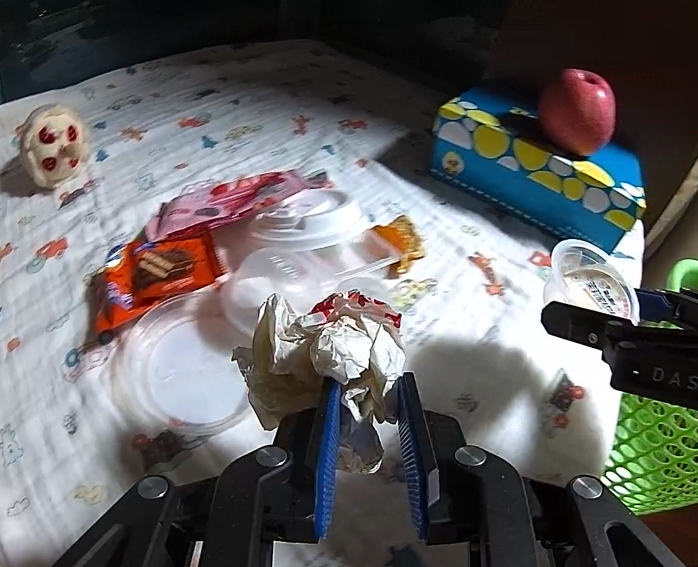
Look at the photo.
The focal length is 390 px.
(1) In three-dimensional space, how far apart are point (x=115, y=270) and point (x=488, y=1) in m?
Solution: 0.641
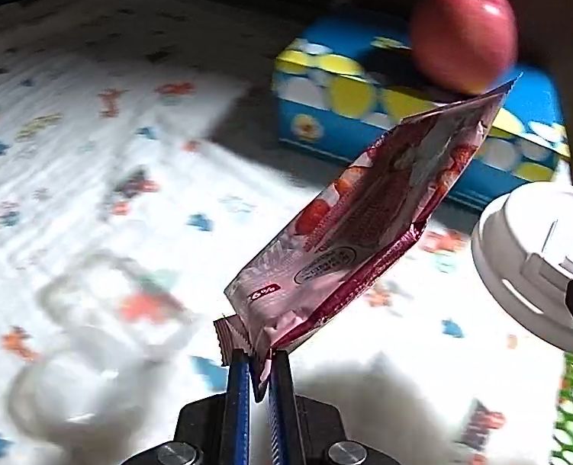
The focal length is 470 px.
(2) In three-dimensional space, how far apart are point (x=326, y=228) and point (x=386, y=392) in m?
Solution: 0.152
